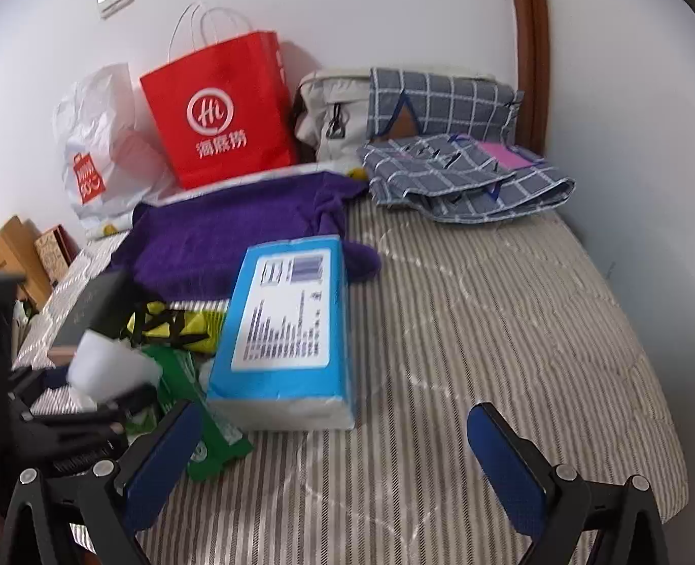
Query: What's the distance to pixel (x=85, y=215) from the camera position in mm?
Result: 490 millimeters
Query: For this image, determine the depth of pixel (x=154, y=109). [mm]
Result: 415 millimeters
Query: At what distance from the camera does pixel (x=322, y=288) appear in mm?
Result: 229 millimeters
Query: What is the depth value of pixel (x=566, y=377) in mm?
Result: 209 millimeters
Query: Which would the camera see as farther away: pixel (x=348, y=131) or pixel (x=205, y=491)?
Result: Pixel (x=348, y=131)
Query: Please tell me the depth of pixel (x=230, y=393) as seen from the camera. [mm]
Result: 172 millimeters
Query: What's the 3D distance pixel (x=348, y=131) to pixel (x=566, y=377) in mm?
Result: 452 millimeters
Query: What's the spatial distance between pixel (x=230, y=393) and pixel (x=85, y=215) in mm?
Result: 627 millimeters
